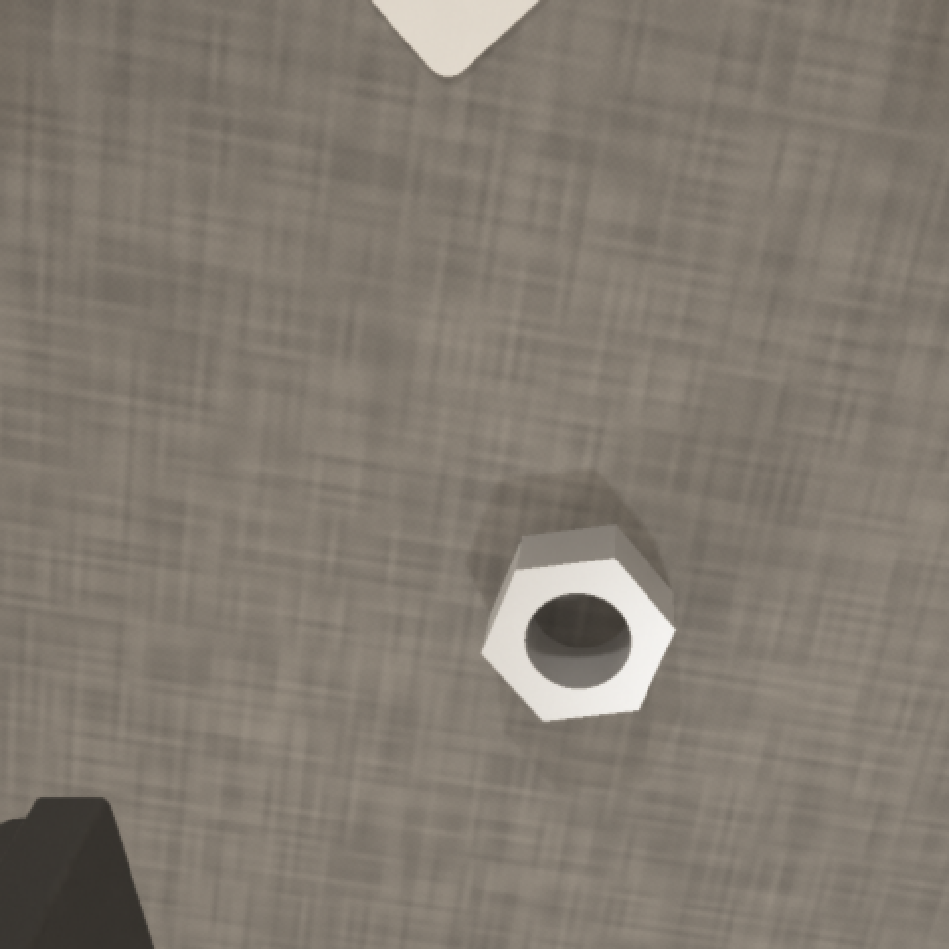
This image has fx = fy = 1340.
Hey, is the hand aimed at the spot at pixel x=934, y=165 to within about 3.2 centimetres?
No
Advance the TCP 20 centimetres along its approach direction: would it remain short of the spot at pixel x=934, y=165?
No
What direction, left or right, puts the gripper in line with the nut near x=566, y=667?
Left
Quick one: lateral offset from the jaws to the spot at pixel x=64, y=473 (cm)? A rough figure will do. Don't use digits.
Left: nine centimetres
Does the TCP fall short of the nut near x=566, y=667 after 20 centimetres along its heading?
No
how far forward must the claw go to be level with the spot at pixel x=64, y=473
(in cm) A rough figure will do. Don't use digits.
Nine centimetres
